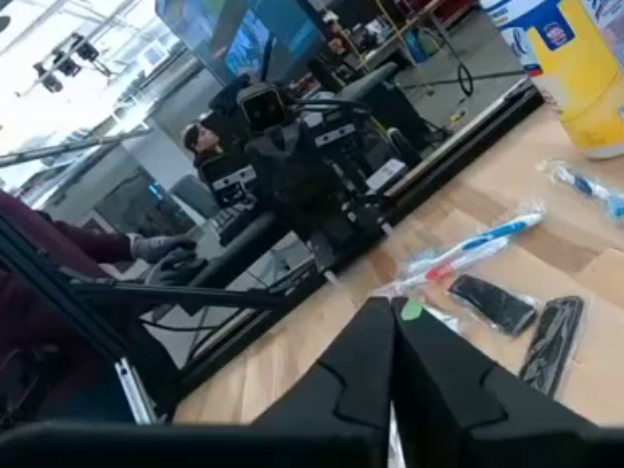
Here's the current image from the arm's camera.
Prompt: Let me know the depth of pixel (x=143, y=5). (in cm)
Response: Around 443.5 cm.

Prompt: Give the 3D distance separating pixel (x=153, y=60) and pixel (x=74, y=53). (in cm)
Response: Around 61.5 cm.

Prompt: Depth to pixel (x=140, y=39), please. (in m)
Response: Approximately 4.479 m.

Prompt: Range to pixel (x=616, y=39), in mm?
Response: 424 mm or so.

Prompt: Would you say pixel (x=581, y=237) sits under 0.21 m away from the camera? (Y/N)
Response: N

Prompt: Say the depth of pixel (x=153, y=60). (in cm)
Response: Pixel (x=153, y=60) sits about 453.8 cm away.

